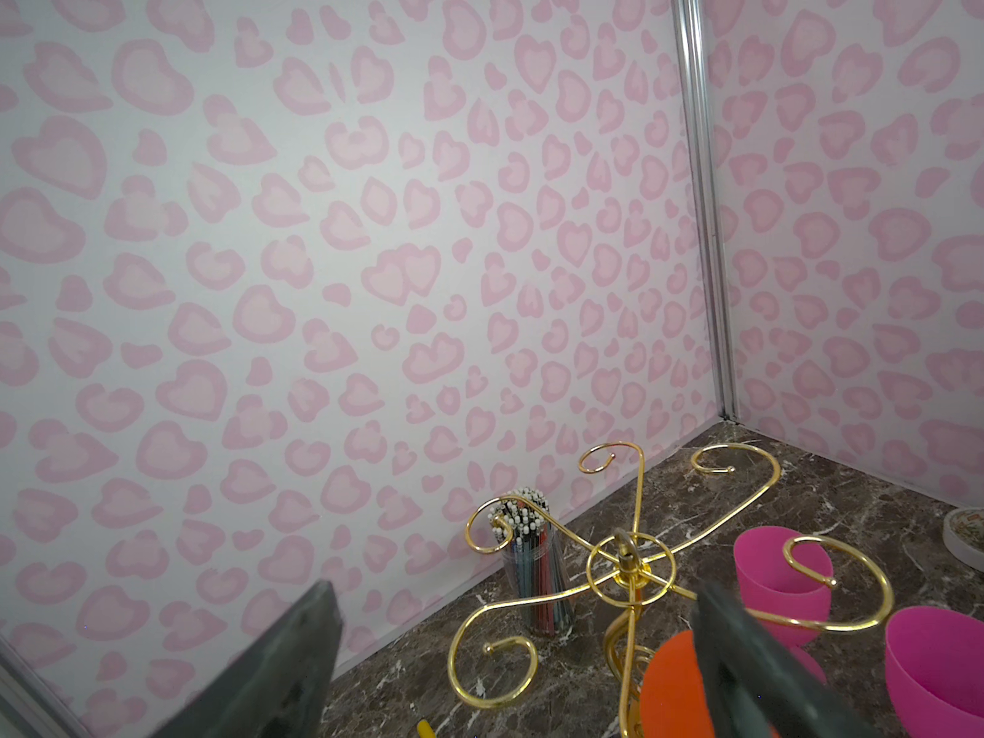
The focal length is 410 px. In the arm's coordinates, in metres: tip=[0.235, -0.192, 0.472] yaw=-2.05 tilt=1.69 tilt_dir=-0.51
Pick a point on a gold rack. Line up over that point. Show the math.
Gold rack: at (631, 572)
Going straight down, the gripper lands: below the picture
Error right in the picture ≈ 0.046 m
Error up in the picture ≈ 0.138 m
Picture right, in the arm's axes = (cos(yaw), sin(yaw)) = (cos(-2.05), sin(-2.05)) = (-0.461, -0.887)
Picture up, in the arm's axes = (-sin(yaw), cos(yaw)) = (0.887, -0.461)
Move = error right * picture right + error up * picture up = 0.046 * (-0.461, -0.887) + 0.138 * (0.887, -0.461) = (0.101, -0.104) m
Goal = tip + move = (0.235, -0.192) + (0.101, -0.104) = (0.336, -0.296) m
Distance to move = sqrt(0.101^2 + (-0.104)^2) = 0.145 m
Lined up before moving (within 0.02 m)? 0.145 >= 0.02, so no
